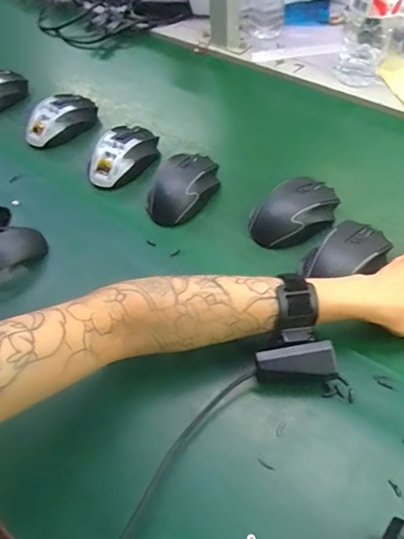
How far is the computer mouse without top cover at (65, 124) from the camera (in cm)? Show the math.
Edges: (26, 140), (93, 101)
Physical span ≈ 11.7 cm
Span in the image = √((93 - 26)² + (140 - 101)²) = 78 px
Focal length ≈ 460 px
Distance from the camera = focal length · physical span / span in the image = 460 · 11.7 / 78 = 69.0 cm
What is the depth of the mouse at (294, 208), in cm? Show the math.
Edges: (251, 237), (333, 188)
Physical span ≈ 11.4 cm
Span in the image = √((333 - 251)² + (237 - 188)²) = 96 px
Distance from the camera = focal length · physical span / span in the image = 460 · 11.4 / 96 = 54.6 cm
